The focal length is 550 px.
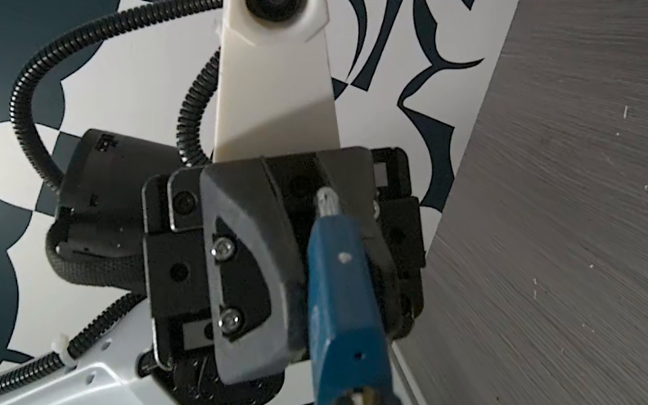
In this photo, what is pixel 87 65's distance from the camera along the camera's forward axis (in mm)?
644

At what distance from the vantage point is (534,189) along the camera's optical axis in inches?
20.73

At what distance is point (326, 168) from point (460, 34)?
593 millimetres

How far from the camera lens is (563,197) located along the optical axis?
480mm

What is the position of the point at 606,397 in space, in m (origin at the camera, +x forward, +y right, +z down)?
(0.392, 0.198, 0.124)

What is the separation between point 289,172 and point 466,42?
0.602 m

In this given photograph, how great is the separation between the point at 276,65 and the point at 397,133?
56.1cm

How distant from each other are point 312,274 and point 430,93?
0.642 meters

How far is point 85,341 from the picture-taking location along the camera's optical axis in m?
0.343

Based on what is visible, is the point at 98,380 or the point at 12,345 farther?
the point at 12,345

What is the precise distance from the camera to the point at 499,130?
2.009ft

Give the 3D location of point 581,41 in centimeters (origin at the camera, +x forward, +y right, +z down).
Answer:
(50.0, 25.1, -14.6)

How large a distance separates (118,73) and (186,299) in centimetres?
51.8

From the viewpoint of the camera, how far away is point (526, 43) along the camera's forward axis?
23.49 inches

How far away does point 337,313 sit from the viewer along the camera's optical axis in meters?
0.105

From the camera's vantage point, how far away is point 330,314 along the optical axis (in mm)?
106

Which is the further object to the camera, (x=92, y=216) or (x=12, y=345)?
(x=12, y=345)

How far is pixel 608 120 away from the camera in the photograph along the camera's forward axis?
44.5 centimetres

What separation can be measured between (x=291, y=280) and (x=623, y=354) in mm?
338

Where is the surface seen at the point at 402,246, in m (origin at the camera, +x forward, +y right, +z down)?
(0.213, 0.031, 0.015)

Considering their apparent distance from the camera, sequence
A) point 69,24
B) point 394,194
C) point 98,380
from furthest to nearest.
point 69,24
point 98,380
point 394,194

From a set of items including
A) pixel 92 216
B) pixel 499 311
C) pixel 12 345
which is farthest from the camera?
pixel 12 345
